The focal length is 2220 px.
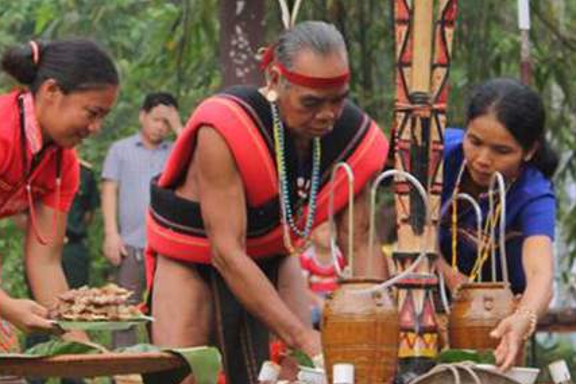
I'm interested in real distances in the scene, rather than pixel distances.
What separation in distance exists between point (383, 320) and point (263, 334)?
2.95ft

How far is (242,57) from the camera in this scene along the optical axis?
12636 mm

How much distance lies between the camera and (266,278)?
609cm

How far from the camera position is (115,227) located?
12.4 metres

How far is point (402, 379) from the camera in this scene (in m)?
5.65

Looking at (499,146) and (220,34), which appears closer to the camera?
(499,146)

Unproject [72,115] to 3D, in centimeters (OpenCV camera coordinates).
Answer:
(-56, -20, 580)

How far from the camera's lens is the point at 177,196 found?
6.16m

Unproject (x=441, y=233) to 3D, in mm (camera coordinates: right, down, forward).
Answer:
(435, 118, 6265)

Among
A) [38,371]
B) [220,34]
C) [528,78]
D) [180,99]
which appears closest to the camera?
[38,371]

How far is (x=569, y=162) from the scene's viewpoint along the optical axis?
14469 mm

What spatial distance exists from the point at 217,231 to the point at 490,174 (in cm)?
76

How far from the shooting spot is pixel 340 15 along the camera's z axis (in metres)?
13.9

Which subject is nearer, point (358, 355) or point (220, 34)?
point (358, 355)

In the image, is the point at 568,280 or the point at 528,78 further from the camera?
the point at 568,280

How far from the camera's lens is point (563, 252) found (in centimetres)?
1569

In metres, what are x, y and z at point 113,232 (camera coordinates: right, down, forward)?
(-0.97, 0.22, 12.34)

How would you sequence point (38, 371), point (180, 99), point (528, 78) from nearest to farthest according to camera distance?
point (38, 371), point (528, 78), point (180, 99)

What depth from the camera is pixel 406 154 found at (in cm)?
574

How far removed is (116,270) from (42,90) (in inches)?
293

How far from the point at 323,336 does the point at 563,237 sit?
10106mm

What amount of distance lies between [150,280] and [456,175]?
3.00ft

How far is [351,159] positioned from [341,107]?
0.21 meters
